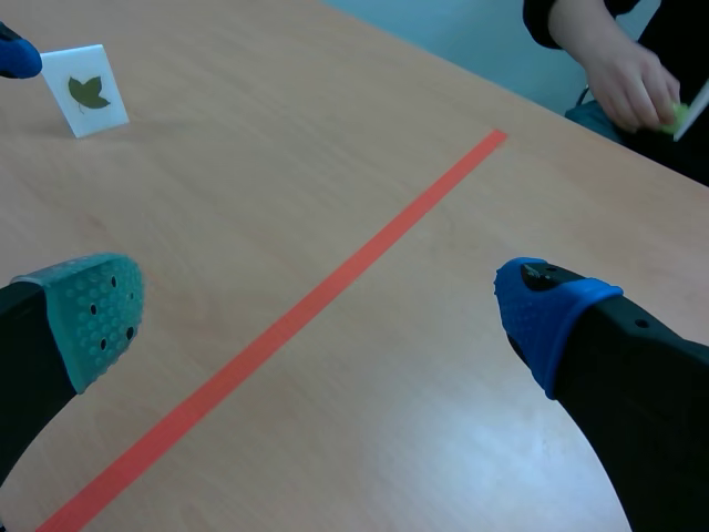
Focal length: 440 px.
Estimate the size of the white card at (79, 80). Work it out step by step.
Actual size ≈ 9.5 cm
Opposite edges: (69, 50), (97, 131)
Size in the image = √((97 - 69)² + (131 - 50)²) = 86 px
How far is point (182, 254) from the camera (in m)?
0.41
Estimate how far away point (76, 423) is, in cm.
31.6
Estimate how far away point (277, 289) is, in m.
0.40
